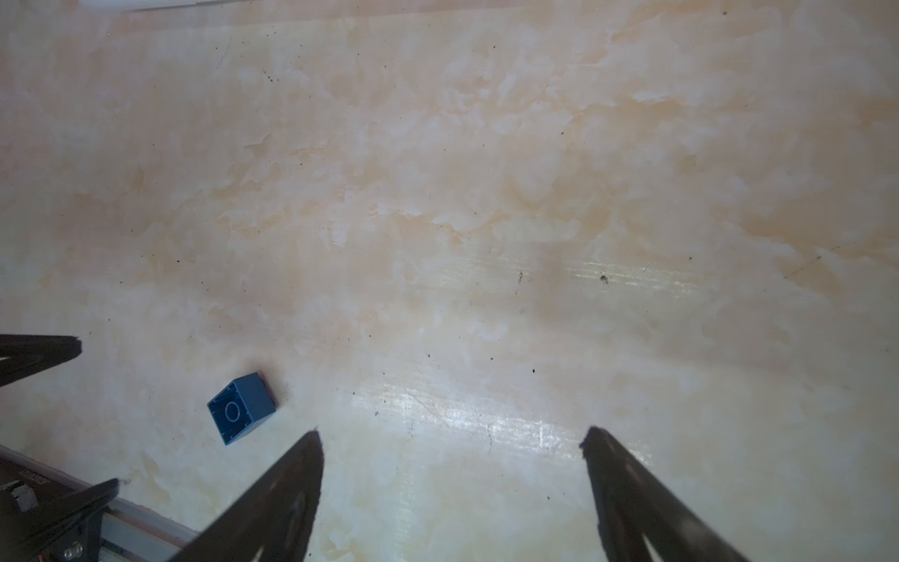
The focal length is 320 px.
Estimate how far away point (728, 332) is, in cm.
15.9
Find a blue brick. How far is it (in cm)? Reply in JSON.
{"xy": [241, 404], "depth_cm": 22.3}
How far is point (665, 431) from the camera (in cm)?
16.6
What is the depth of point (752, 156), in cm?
15.7
